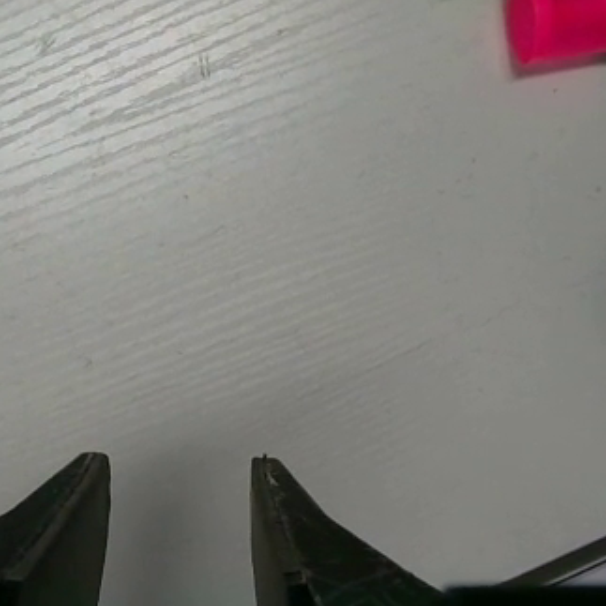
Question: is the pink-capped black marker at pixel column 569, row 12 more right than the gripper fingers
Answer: Yes.

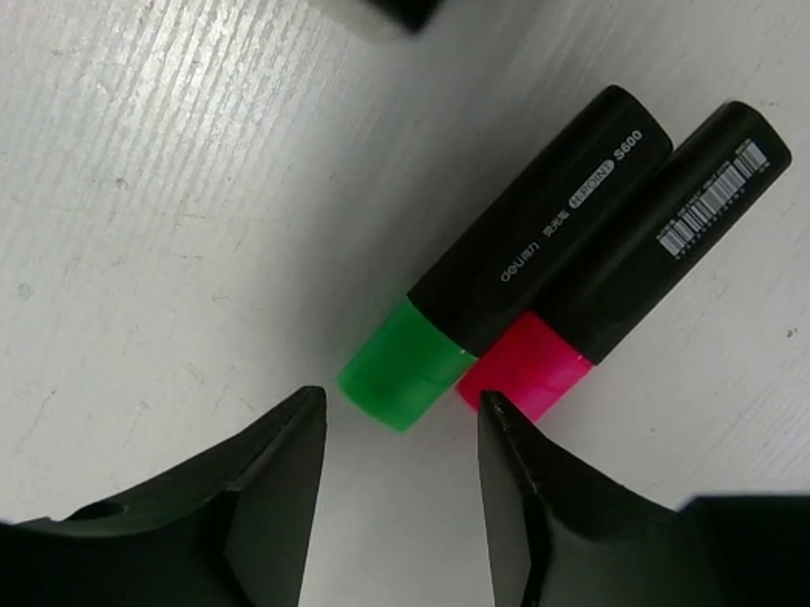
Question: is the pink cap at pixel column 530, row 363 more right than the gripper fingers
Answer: Yes.

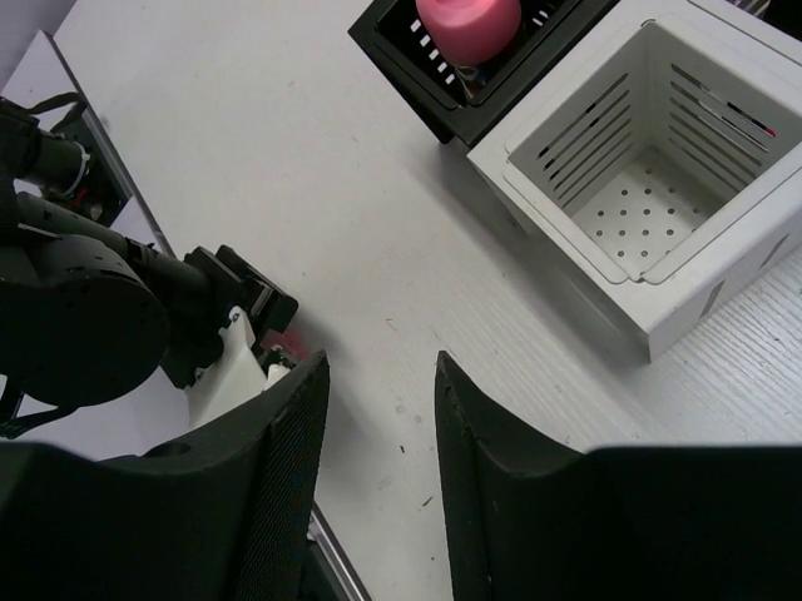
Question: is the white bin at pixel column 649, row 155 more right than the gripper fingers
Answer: Yes.

